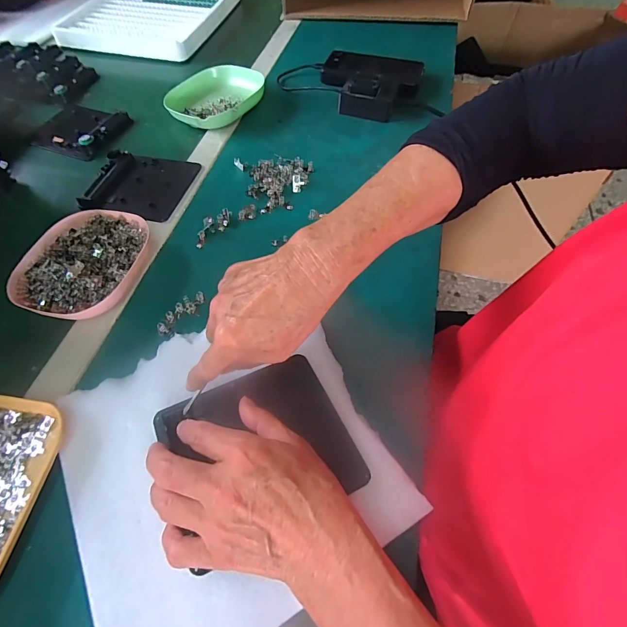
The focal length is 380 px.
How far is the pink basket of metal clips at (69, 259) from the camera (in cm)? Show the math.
Edges: (16, 265), (147, 265)
True size: about 14.1 cm
Apparent size = 147 - 16 = 131 px
Depth = focal length * true size / apparent size = 380 * 14.1 / 131 = 40.9 cm
